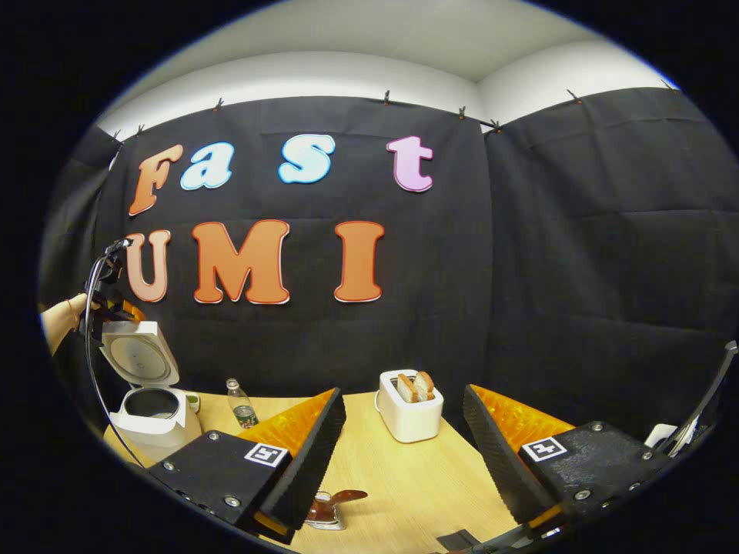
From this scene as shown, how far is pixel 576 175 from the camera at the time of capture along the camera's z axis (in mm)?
542

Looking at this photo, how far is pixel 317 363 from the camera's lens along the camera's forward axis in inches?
32.98

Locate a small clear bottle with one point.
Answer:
(242, 405)

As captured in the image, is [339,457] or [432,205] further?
[432,205]

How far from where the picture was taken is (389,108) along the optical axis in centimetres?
81.6

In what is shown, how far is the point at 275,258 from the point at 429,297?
580 millimetres

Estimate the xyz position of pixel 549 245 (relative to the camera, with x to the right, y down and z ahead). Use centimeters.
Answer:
(62.2, -13.1, 68.0)

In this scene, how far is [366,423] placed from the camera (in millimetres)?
603

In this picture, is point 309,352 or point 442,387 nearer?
point 309,352

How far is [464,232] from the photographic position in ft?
2.997

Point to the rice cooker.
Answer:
(152,415)

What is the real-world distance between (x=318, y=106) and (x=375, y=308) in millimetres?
965

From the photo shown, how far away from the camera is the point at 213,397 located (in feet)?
2.213

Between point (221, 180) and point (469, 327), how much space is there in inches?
46.84

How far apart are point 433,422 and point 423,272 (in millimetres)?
588

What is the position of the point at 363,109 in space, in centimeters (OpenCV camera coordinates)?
(-5.2, -79.3, 79.8)

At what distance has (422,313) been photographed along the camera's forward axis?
35.55 inches

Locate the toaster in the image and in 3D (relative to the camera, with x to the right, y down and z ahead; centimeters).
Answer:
(409, 406), at (8.3, 33.3, 47.7)

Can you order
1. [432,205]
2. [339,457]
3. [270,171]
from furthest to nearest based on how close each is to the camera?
1. [432,205]
2. [270,171]
3. [339,457]

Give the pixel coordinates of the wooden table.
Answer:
(404,477)

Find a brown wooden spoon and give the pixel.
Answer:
(336, 502)

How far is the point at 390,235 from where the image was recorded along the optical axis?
2.815 ft
